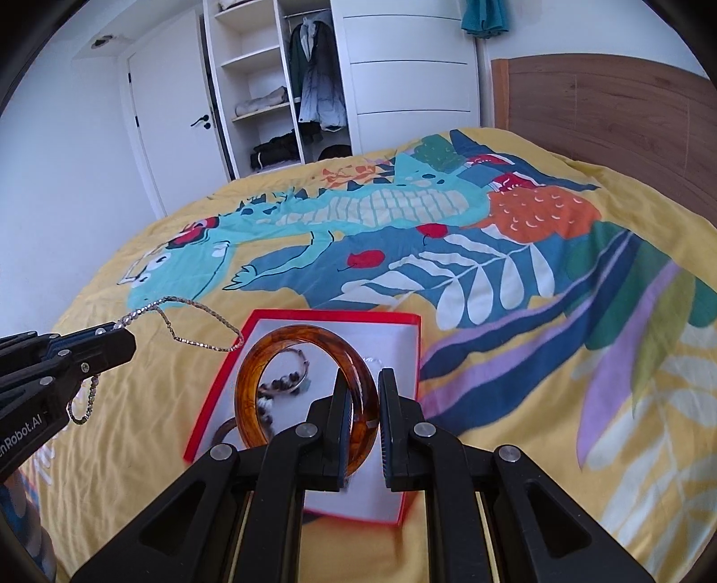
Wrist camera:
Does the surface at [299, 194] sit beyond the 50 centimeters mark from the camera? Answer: yes
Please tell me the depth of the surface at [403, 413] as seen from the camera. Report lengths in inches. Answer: I'd say 3.6 inches.
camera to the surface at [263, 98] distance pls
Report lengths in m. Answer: The depth is 1.232 meters.
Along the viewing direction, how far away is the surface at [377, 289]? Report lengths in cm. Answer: I'd estimate 35.9 centimeters.
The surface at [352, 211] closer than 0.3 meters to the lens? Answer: no
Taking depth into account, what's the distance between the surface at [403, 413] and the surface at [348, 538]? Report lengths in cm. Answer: It comes to 16.5 centimeters.
